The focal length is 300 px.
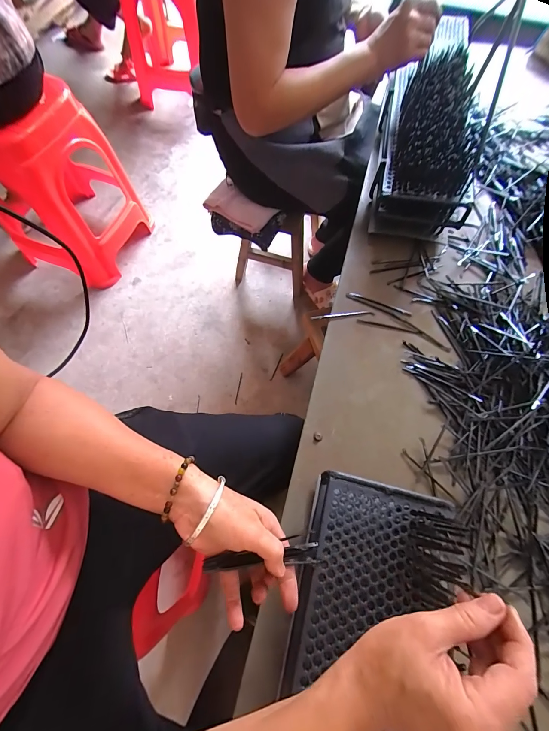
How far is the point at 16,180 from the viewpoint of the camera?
2.853ft

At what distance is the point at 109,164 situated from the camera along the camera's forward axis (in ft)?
3.51

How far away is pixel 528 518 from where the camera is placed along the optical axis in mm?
394

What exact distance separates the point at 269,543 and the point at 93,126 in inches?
50.03

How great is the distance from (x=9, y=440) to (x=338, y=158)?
0.78 m

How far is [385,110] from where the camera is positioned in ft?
2.22

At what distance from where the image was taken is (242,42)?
0.51 m

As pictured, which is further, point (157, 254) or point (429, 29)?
point (157, 254)

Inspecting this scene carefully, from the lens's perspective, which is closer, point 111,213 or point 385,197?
point 385,197

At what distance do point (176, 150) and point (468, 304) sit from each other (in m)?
1.67

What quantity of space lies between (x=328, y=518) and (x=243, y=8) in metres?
0.68

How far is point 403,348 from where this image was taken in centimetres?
50.0

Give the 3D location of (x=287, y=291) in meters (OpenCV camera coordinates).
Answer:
(0.050, -0.288, 1.201)

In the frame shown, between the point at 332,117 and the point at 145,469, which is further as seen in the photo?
the point at 332,117

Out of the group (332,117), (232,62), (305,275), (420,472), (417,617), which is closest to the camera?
(417,617)

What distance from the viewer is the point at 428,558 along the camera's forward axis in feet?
1.05

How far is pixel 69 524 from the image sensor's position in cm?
31.2

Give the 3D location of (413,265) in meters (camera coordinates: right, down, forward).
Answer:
(0.252, -0.180, 0.557)

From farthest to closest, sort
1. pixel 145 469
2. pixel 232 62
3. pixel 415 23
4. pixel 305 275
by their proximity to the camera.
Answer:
pixel 305 275
pixel 232 62
pixel 415 23
pixel 145 469

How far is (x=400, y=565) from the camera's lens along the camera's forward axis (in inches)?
12.37

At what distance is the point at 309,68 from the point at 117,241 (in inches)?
35.70

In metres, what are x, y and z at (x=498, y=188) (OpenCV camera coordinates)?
(0.459, -0.360, 0.634)

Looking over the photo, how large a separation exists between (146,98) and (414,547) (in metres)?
2.57
